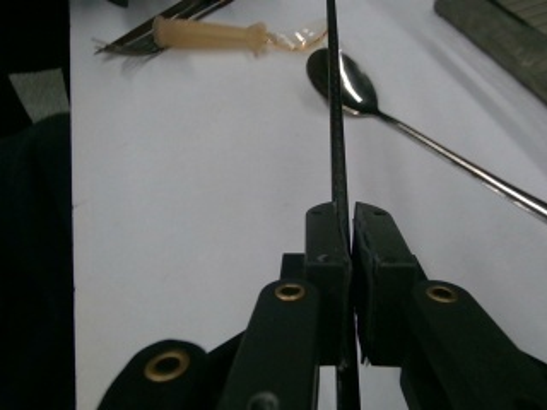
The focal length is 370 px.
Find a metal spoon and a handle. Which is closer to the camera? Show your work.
Metal spoon: pixel (359, 91), depth ≈ 21.3 cm
Handle: pixel (180, 33), depth ≈ 25.7 cm
Comparison: 21.3 < 25.7
Closer to the camera: metal spoon
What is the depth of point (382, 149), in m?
0.20
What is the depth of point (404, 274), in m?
0.07
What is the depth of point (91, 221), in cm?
19.4
